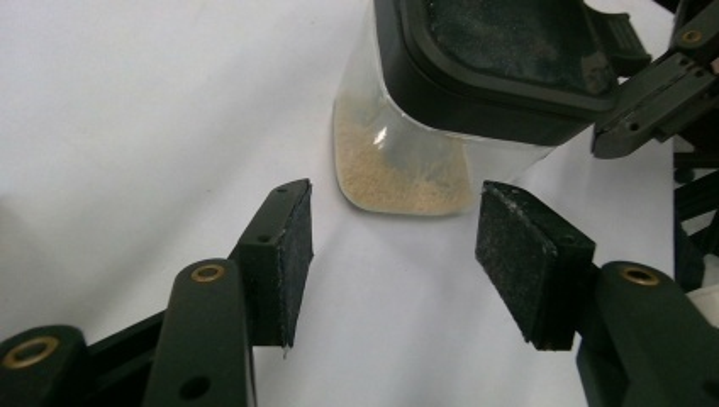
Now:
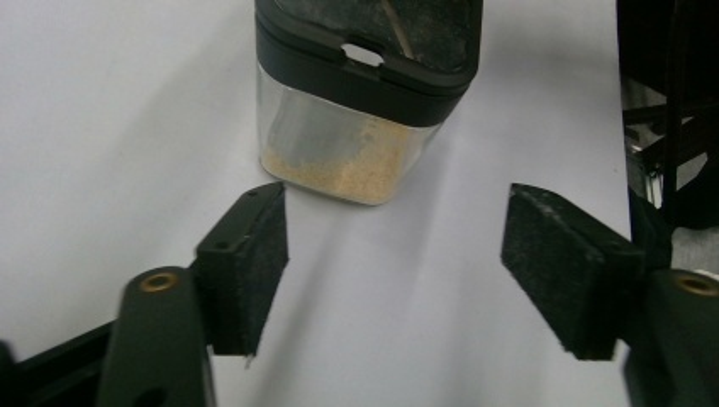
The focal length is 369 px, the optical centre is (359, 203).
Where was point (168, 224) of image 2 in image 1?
[246, 152]
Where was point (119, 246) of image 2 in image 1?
[200, 163]
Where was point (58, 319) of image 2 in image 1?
[141, 216]
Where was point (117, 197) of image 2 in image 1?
[202, 119]
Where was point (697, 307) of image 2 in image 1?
on the gripper
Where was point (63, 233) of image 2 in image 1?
[152, 141]
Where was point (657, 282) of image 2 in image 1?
on the gripper
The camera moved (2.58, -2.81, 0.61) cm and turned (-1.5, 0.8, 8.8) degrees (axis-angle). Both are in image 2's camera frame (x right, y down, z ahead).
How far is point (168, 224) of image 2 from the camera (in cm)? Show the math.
Match in image 1: (246, 152)
Lens distortion: small
Corrected for the turn = (246, 152) rotated by (1.5, -0.8, -8.8) degrees = (233, 160)
Shift in x = 233 − 168 = 65 px
Pixels from centre = 233 − 359 = -126 px
Depth = (focal length × move right − pixels from centre × move ahead) / shift = (369 × 2.58 − (-126) × 0.61) / 65 = (952.02 − (-76.86)) / 65 = 1028.88 / 65 = 15.8 cm
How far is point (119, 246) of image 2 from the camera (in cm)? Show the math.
Match in image 1: (200, 163)
Lens distortion: small
Corrected for the turn = (200, 163) rotated by (1.5, -0.8, -8.8) degrees = (188, 178)
Shift in x = 188 − 119 = 69 px
Pixels from centre = 188 − 359 = -171 px
Depth = (focal length × move right − pixels from centre × move ahead) / shift = (369 × 2.58 − (-171) × 0.61) / 69 = (952.02 − (-104.31)) / 69 = 1056.33 / 69 = 15.3 cm
